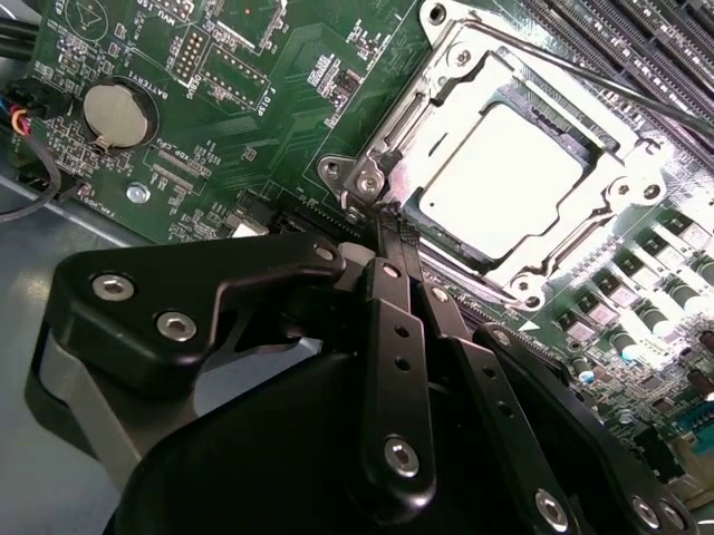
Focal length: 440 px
the cover at [446, 84] distance from viewpoint ... 130 millimeters
the spot at [434, 197] observed depth ... 145 millimeters
the spot at [133, 422] camera depth ... 65 millimeters
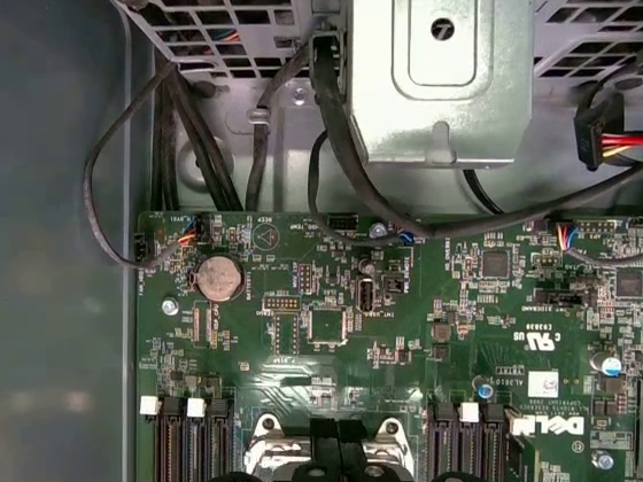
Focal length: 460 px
the spot at [314, 126] distance from viewpoint ... 219 millimeters
the round silver coin battery at [219, 277] observed depth ... 200 millimeters
the green circuit board at [395, 343] camera depth ... 205 millimeters
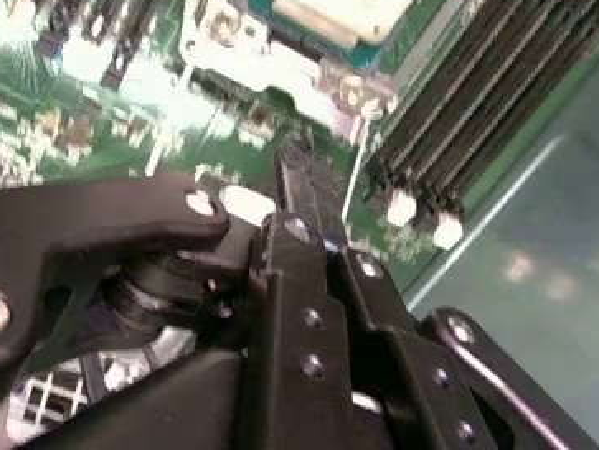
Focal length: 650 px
the spot at [393, 346] distance from viewpoint ... 100 millimeters
the spot at [520, 356] observed depth ... 204 millimeters
the spot at [329, 140] camera depth ... 228 millimeters
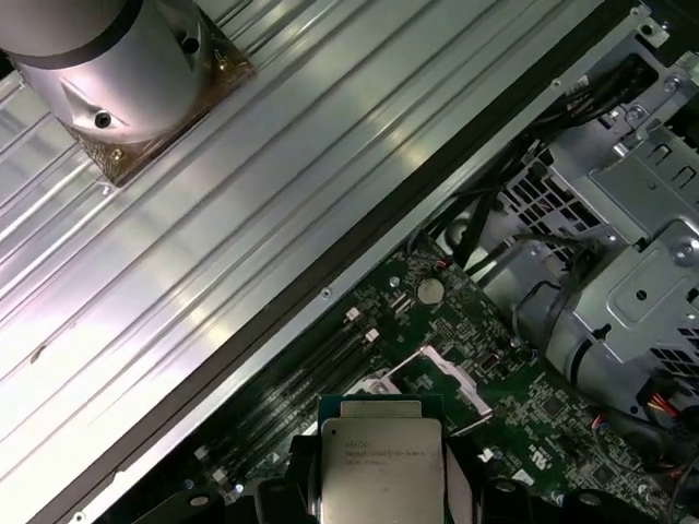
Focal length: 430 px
the spot at [506, 293] distance from viewpoint ... 342 millimeters
the cpu at [378, 463] observed depth ... 142 millimeters
the spot at [265, 391] camera depth ... 324 millimeters
